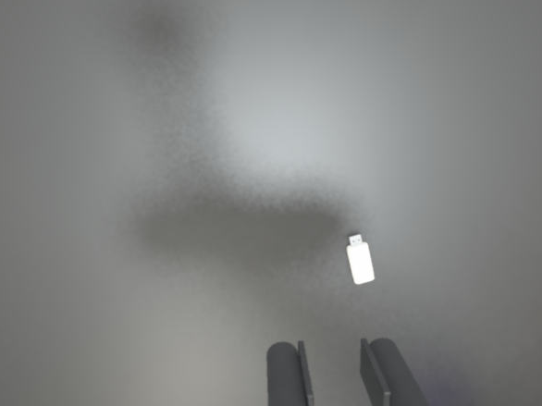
Question: Find the distance between the plug at <360, 259> and the camera.
Options: 1.323 meters | 0.126 meters | 0.604 meters | 0.276 meters
Answer: 0.276 meters

Question: I'd like the distance from the camera to the surface at <213, 65>.
Options: 0.362 meters | 0.529 meters | 0.248 meters | 0.170 meters
Answer: 0.248 meters

Question: Could you figure out which of the surface at <12, 163> and the surface at <337, 313> is farther away?
Options: the surface at <12, 163> | the surface at <337, 313>
Answer: the surface at <337, 313>

Question: Estimate the true distance between the surface at <76, 174> and the surface at <12, 163>.
Options: 0.026 meters | 0.037 meters | 0.018 meters | 0.013 meters
Answer: 0.037 meters

Question: Please estimate how far the plug at <360, 259> lies from the surface at <176, 215>.
Options: 0.121 meters | 0.057 meters
Answer: 0.121 meters

